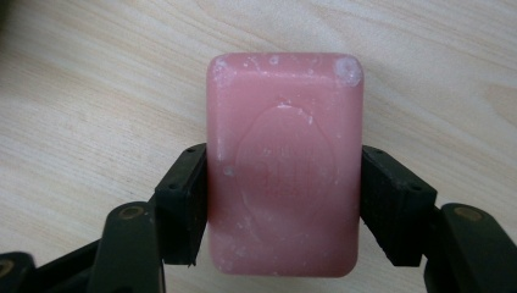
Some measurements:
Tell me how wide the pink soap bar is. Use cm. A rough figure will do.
5 cm
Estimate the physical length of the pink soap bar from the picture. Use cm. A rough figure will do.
7 cm
